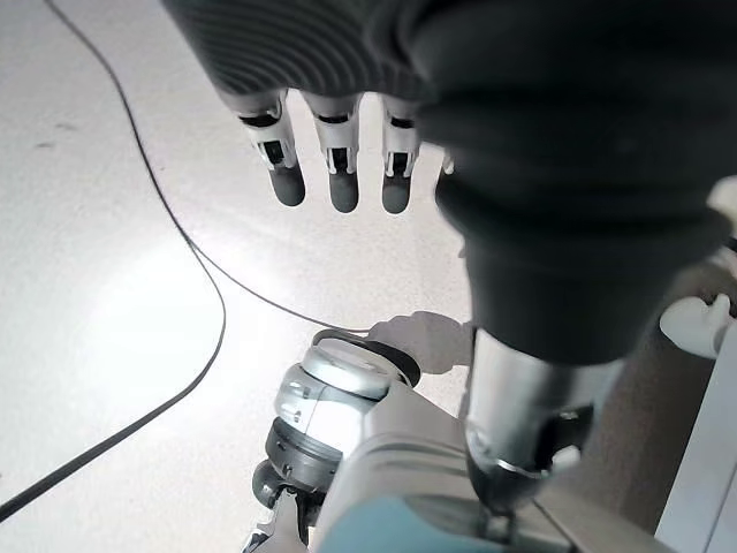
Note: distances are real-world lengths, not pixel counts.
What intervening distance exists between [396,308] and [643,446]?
0.514 m

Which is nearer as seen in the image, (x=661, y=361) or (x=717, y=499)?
(x=717, y=499)

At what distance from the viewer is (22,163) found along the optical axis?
0.629m

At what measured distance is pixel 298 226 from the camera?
64.0cm

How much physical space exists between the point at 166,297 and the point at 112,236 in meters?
0.144

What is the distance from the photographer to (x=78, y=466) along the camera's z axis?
0.604 metres

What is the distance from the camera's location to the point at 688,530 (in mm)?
490

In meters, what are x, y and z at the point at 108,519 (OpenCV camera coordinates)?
(-0.428, 0.359, 0.596)

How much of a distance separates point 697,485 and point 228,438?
72.2cm

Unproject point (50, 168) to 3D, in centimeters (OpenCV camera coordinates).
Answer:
(-55.7, -24.5, 62.9)

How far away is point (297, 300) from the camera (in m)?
0.631

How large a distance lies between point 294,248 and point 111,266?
0.317m

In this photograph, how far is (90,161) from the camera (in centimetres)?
63.2

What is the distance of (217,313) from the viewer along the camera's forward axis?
24.36 inches

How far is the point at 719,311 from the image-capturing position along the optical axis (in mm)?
577

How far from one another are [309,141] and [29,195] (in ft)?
1.651

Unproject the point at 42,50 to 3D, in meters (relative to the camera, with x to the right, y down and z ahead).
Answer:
(-0.595, -0.476, 0.649)

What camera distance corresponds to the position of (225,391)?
24.16 inches

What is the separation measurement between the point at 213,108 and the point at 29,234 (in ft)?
1.280
